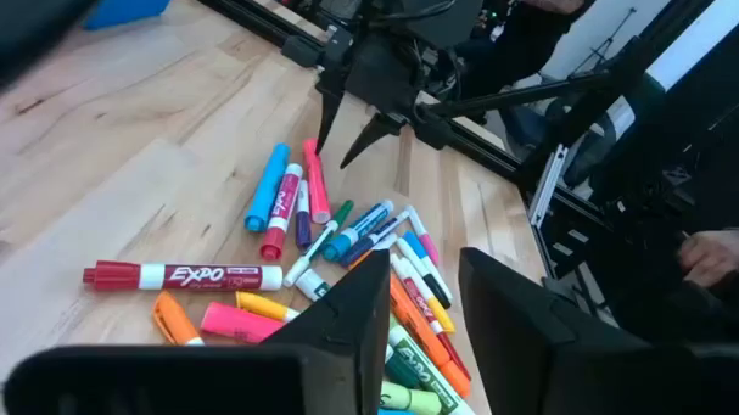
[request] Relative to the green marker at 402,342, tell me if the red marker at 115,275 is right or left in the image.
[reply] Left.
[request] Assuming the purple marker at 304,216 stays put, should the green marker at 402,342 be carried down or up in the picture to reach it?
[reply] Up.
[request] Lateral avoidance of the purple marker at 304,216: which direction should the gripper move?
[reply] Right.
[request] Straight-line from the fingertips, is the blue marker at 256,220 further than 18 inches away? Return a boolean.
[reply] False
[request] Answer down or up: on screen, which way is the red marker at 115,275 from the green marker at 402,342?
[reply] Up.
